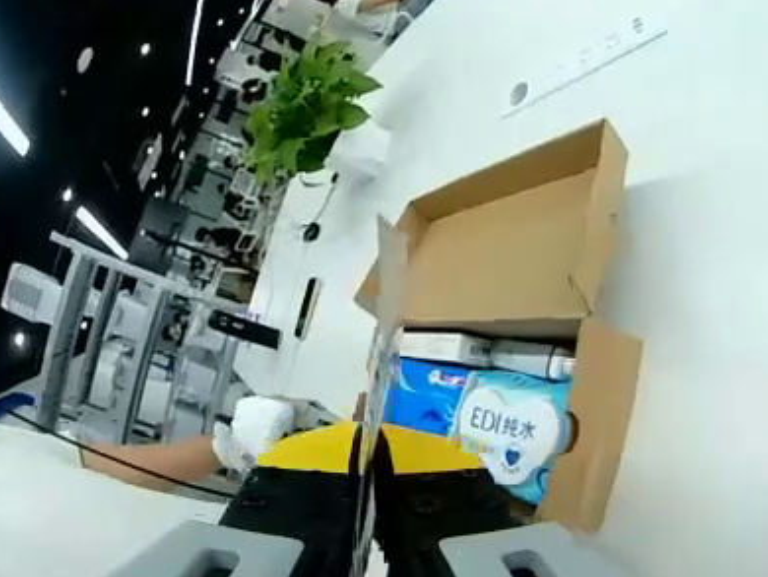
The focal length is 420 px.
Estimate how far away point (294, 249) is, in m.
1.385
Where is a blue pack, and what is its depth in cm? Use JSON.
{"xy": [428, 388], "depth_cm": 39.1}
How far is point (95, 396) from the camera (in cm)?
271.9
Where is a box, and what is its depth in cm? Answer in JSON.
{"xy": [511, 243], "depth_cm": 35.4}
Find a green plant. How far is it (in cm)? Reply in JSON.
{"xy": [310, 105], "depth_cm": 79.7}
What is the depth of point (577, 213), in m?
0.298
